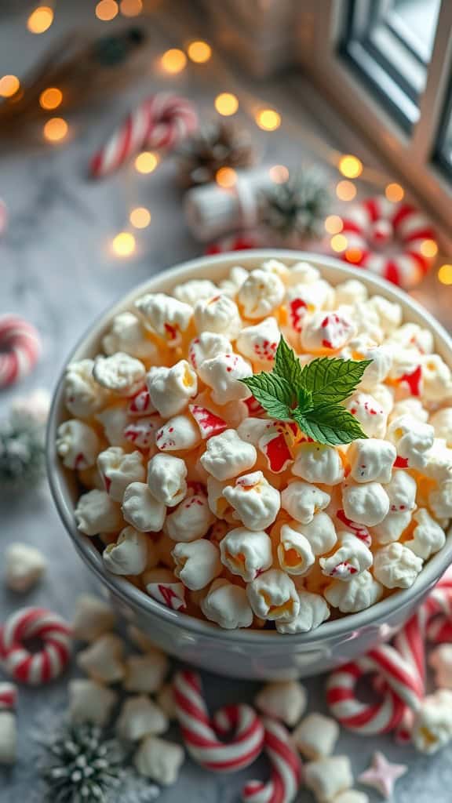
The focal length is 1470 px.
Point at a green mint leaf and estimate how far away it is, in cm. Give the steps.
Position in the image: (332, 378)
Edge pixels: (303, 386), (369, 365)
Span in the image = sqrt((369 - 303)**2 + (386 - 365)**2) = 69 px
Real span ~ 2.7 cm
Depth = focal length * real span / span in the image = 1470 * 2.7 / 69 = 57.5 cm
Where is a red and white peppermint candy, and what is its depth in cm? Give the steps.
Position in the image: (147, 132)
Edge pixels: (91, 167), (191, 103)
Span in the image = sqrt((191 - 91)**2 + (167 - 103)**2) = 119 px
Real span ~ 6.6 cm
Depth = focal length * real span / span in the image = 1470 * 6.6 / 119 = 81.5 cm
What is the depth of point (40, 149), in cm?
83.4
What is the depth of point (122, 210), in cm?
81.3
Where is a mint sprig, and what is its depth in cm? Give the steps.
Position in the image: (311, 394)
Edge pixels: (241, 379), (365, 435)
Span in the image = sqrt((365 - 241)**2 + (435 - 379)**2) = 136 px
Real span ~ 5.3 cm
Depth = focal length * real span / span in the image = 1470 * 5.3 / 136 = 57.3 cm
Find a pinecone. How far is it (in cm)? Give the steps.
Position in the image: (214, 153)
Edge pixels: (180, 172), (249, 134)
Span in the image = sqrt((249 - 180)**2 + (172 - 134)**2) = 79 px
Real span ~ 4.3 cm
Depth = focal length * real span / span in the image = 1470 * 4.3 / 79 = 80.0 cm
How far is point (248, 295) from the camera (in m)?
0.60
